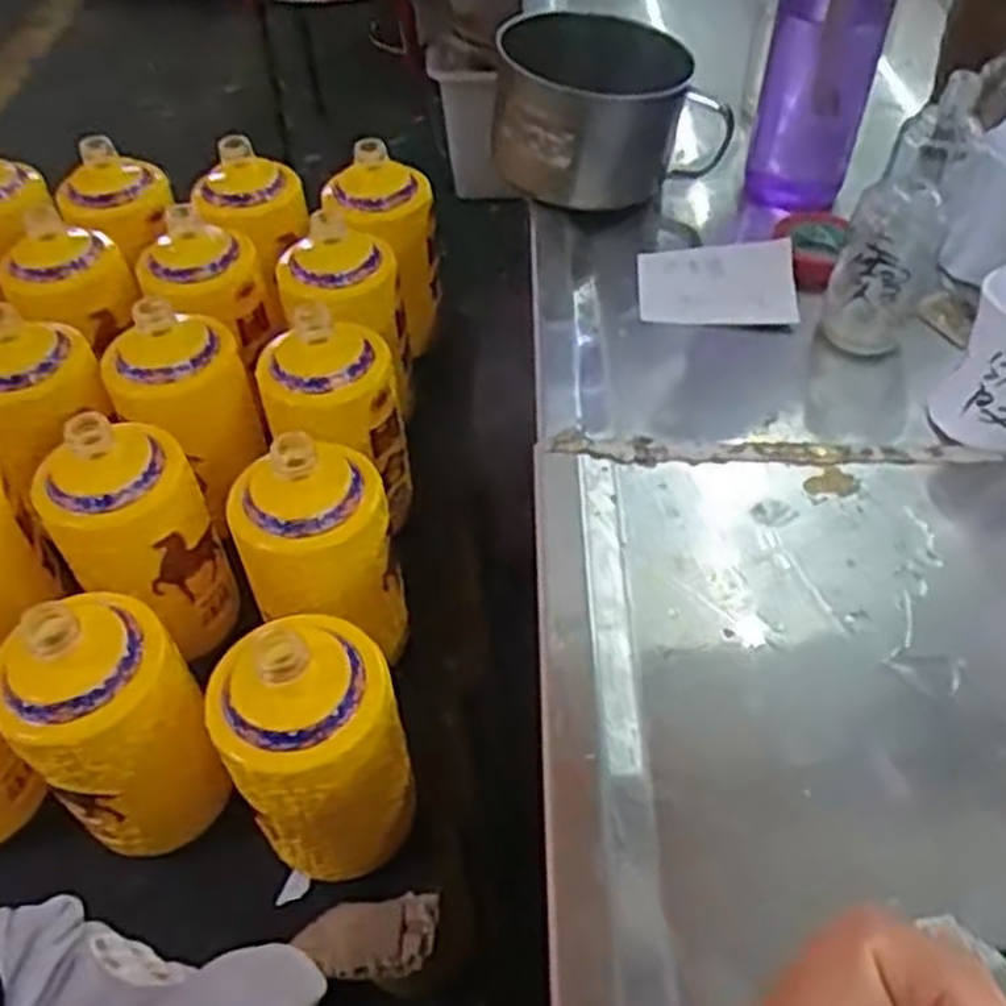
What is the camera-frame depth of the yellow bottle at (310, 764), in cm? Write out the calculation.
Opposite edges: (315, 614), (315, 880)
Real size across the line of sight ~ 13.9 cm
Size in the image = 880 - 614 = 266 px
Focal length ~ 960 px
Distance from the camera = focal length * real size / size in the image = 960 * 13.9 / 266 = 50.2 cm
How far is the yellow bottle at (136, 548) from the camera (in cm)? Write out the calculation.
Opposite edges: (69, 419), (214, 651)
Real size across the line of sight ~ 17.2 cm
Size in the image = sqrt((214 - 69)**2 + (651 - 419)**2) = 274 px
Distance from the camera = focal length * real size / size in the image = 960 * 17.2 / 274 = 60.3 cm
